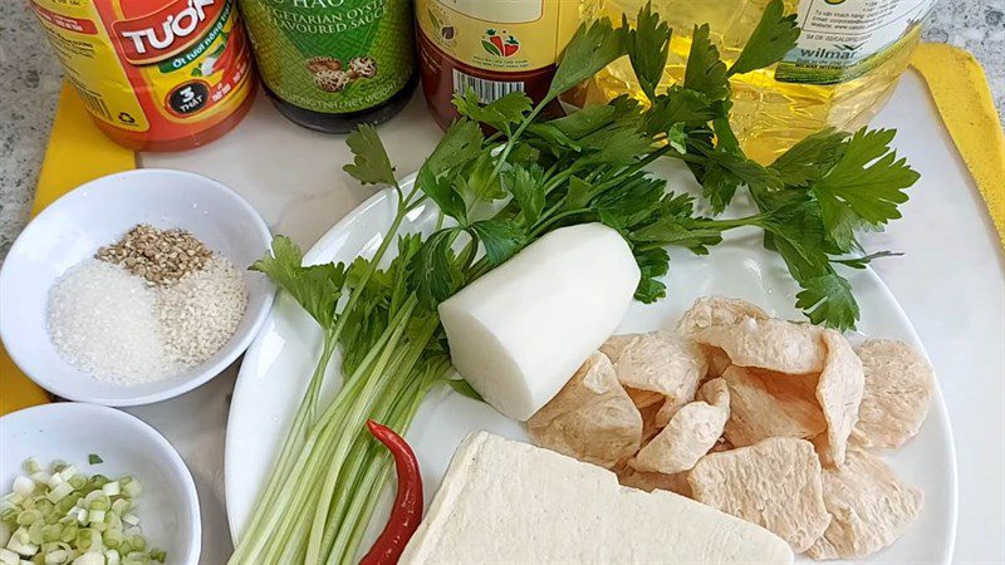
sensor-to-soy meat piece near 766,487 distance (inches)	19
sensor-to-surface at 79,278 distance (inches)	21
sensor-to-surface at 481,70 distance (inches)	22
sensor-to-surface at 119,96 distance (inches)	22
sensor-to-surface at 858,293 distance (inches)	21
